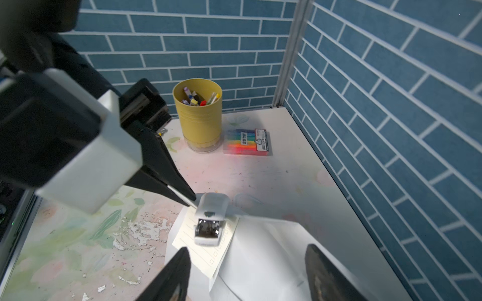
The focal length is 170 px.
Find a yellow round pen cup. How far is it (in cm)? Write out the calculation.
Position in the image: (199, 119)
Edges: (178, 115), (221, 115)
Size in pixels = 221 − 178 = 43 px
Actual size ≈ 10.5 cm
Distance = focal length × actual size / size in pixels = 170 × 10.5 / 43 = 41.5 cm
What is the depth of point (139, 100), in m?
0.132
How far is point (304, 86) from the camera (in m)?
0.574
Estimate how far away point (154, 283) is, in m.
0.069
